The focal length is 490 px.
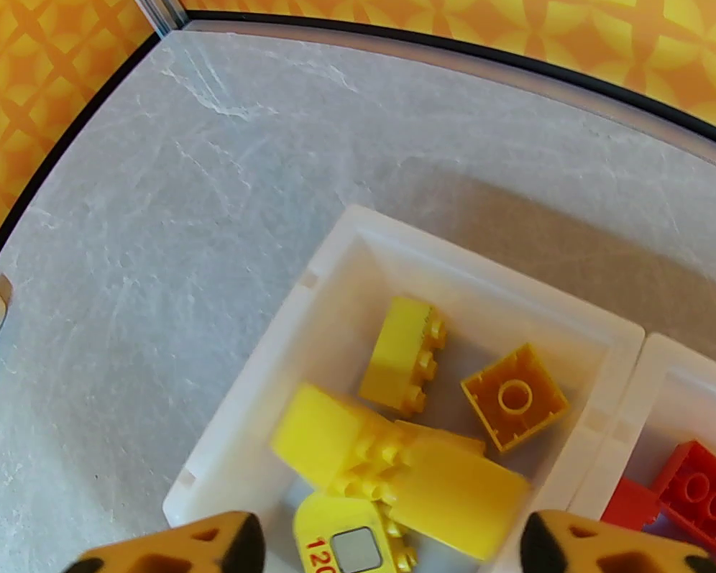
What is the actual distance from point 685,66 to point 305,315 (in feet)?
0.90

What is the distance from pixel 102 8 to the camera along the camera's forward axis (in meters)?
0.41

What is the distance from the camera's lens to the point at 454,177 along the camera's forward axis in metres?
0.27

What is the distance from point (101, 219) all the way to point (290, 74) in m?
0.19

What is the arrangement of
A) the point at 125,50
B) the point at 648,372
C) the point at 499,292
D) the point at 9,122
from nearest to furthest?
the point at 648,372, the point at 499,292, the point at 9,122, the point at 125,50

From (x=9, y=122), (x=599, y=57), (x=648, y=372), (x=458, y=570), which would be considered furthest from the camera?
(x=9, y=122)

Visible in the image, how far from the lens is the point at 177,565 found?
2.58 inches

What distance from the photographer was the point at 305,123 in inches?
12.77

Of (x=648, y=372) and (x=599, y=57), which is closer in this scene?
(x=648, y=372)

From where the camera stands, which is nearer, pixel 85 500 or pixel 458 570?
pixel 458 570

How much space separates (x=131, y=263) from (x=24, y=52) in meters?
0.30

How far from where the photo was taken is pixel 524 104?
0.928 feet

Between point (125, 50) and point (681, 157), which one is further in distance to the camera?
point (125, 50)

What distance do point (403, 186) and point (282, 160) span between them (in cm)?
9.0

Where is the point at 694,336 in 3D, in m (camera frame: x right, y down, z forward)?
(0.170, 0.026, 0.200)

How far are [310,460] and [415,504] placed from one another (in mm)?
44

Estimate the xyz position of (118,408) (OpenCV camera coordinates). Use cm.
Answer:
(-15.4, 7.8, 27.4)

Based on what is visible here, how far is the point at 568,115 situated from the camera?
0.892 ft

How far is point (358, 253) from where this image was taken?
0.19 m

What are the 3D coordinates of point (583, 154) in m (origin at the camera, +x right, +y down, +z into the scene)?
(0.134, -0.079, 0.258)

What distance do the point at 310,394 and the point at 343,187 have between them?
5.90 inches

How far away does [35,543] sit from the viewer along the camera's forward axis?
25.1 centimetres

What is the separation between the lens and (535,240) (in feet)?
0.81
